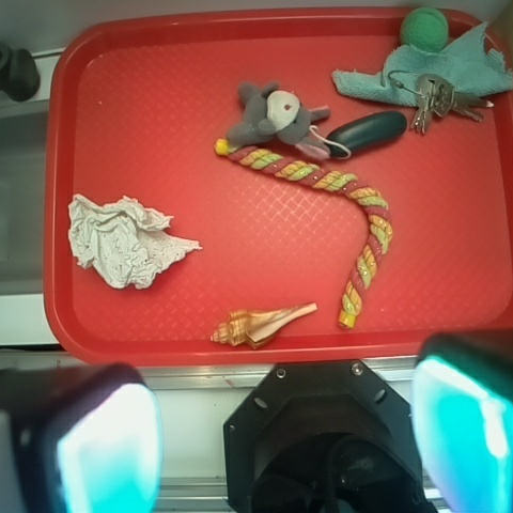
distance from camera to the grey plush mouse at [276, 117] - 28 cm
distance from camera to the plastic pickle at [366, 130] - 29 cm
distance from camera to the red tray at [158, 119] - 31 cm
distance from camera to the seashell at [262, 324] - 28 cm
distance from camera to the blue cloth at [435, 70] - 30 cm
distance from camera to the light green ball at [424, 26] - 29 cm
